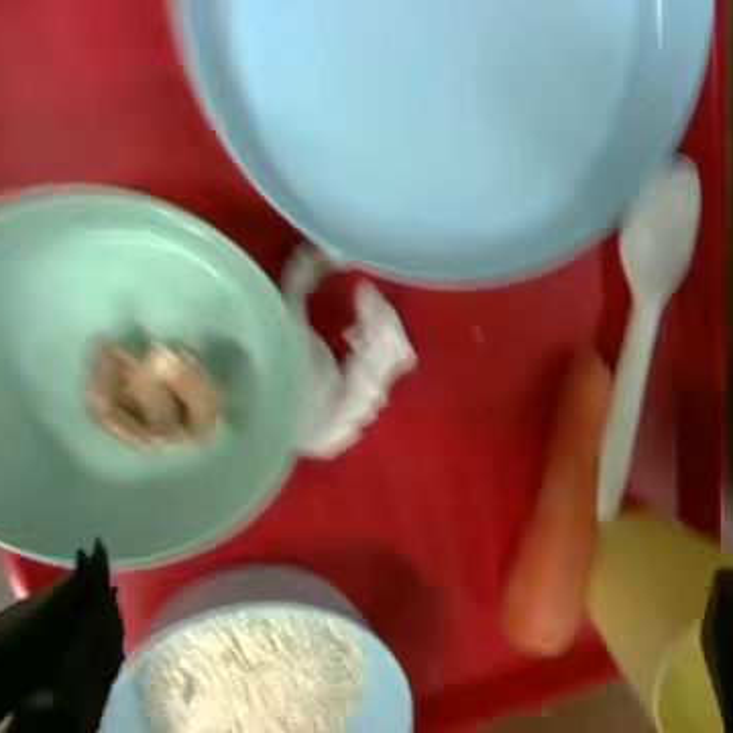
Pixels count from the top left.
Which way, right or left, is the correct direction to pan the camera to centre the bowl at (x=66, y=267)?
left
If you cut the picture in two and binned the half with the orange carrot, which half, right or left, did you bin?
right
